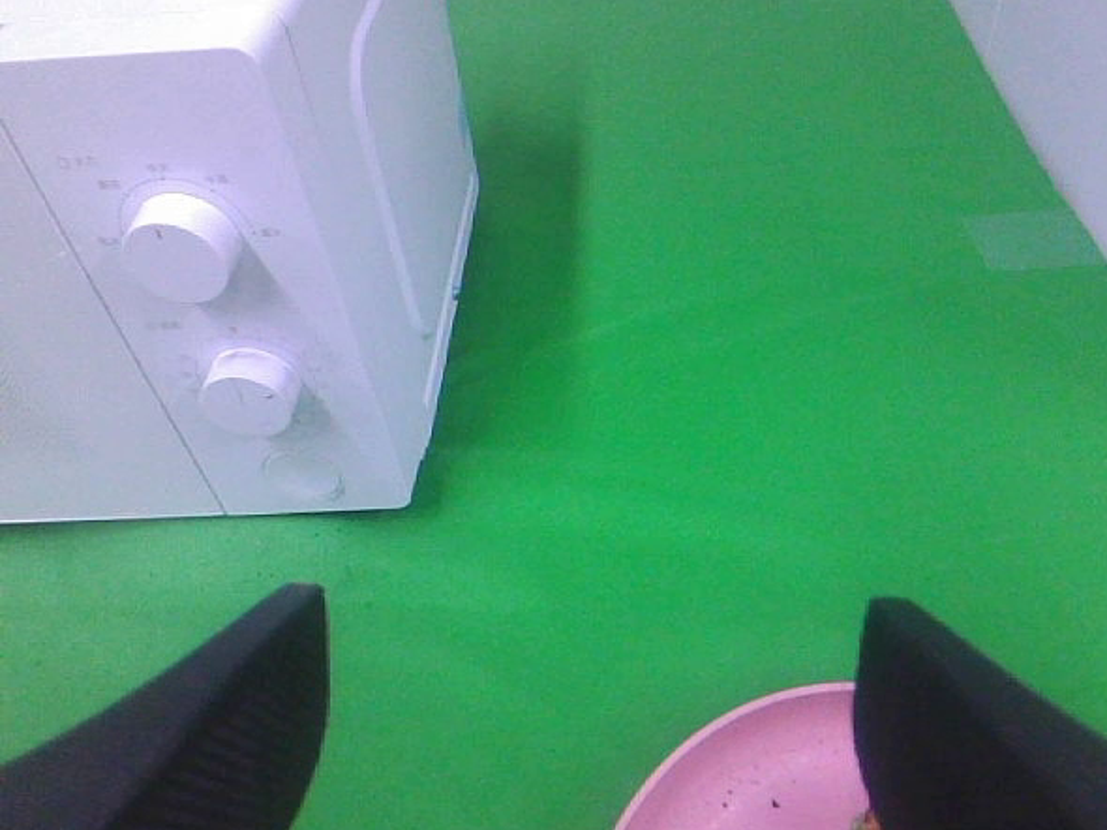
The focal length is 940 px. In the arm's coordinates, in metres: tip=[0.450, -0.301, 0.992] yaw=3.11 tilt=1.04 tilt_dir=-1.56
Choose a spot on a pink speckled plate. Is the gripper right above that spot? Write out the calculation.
Pink speckled plate: pixel (732, 806)
Going straight down, the gripper lands: below the image
Offset right in the image ≈ 0.032 m
Offset up in the image ≈ 0.065 m
Image right, in the arm's axes = (cos(yaw), sin(yaw)) = (cos(3.11), sin(3.11)) = (-1.000, 0.032)
Image up, in the arm's axes = (-sin(yaw), cos(yaw)) = (-0.032, -1.000)
Move = offset right × image right + offset up × image up = 0.032 × (-1.000, 0.032) + 0.065 × (-0.032, -1.000) = (-0.034, -0.064) m
New position = tip + move = (0.450, -0.301) + (-0.034, -0.064) = (0.416, -0.365) m
Distance to move = √((-0.034)² + (-0.064)²) = 0.072 m
Lined up (within 0.02 m)? 0.072 ≥ 0.02, so no
